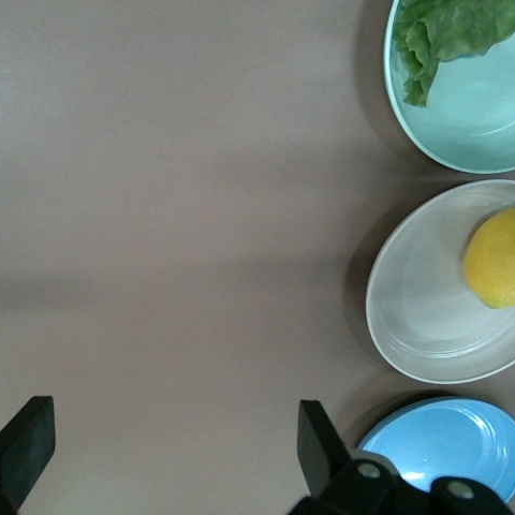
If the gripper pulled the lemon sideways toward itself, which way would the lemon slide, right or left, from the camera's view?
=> left
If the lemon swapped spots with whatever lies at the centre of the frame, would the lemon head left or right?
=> left
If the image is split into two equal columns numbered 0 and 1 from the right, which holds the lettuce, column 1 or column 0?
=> column 0
